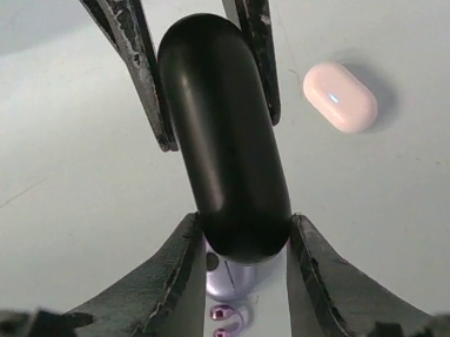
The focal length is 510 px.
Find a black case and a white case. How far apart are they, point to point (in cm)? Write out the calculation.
Black case: pixel (225, 135), depth ≈ 11.8 cm
White case: pixel (340, 96), depth ≈ 39.8 cm
Gap across the image ≈ 9.0 cm
Depth gap = 39.8 − 11.8 = 28.0 cm
Total distance = √(gap across the image² + depth gap²) = √(9.0² + 28.0²) = 29.4 cm
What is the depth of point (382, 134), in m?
0.41
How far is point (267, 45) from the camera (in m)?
0.14
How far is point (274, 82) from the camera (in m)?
0.14
